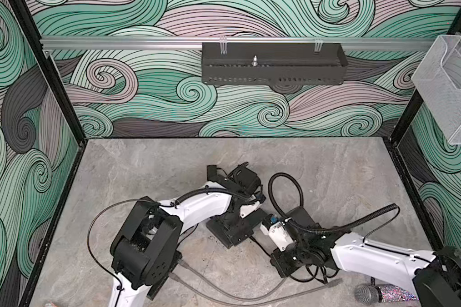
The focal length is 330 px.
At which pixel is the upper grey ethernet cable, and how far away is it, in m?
(212, 284), 0.886 m
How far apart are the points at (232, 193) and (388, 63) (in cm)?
73.2
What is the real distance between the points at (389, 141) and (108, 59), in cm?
106.6
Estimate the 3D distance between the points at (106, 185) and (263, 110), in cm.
61.2
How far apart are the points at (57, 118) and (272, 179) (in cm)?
78.1
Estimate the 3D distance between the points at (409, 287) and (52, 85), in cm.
111.4
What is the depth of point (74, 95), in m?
1.154
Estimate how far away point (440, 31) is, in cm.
98.2
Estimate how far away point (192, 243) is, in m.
0.967
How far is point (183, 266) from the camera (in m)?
0.913
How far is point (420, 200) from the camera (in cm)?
113.7
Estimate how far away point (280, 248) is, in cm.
81.1
